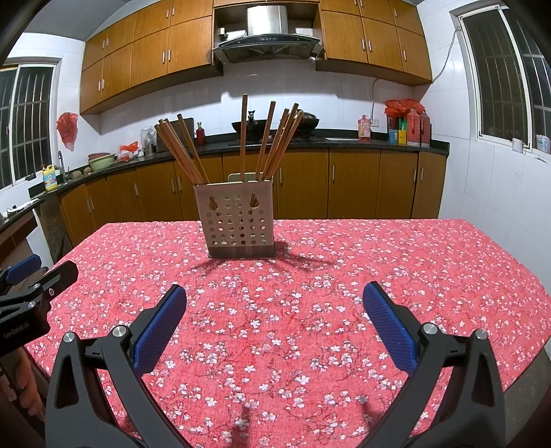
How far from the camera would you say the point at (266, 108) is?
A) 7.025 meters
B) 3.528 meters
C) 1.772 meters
C)

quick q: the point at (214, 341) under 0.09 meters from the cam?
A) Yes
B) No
B)

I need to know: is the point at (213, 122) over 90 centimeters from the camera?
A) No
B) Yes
B)

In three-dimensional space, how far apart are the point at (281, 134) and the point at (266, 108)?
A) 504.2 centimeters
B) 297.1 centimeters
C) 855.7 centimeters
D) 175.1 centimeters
D)

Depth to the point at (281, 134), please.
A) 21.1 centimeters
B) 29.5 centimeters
B)

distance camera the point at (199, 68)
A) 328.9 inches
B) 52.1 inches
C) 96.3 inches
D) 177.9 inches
B)

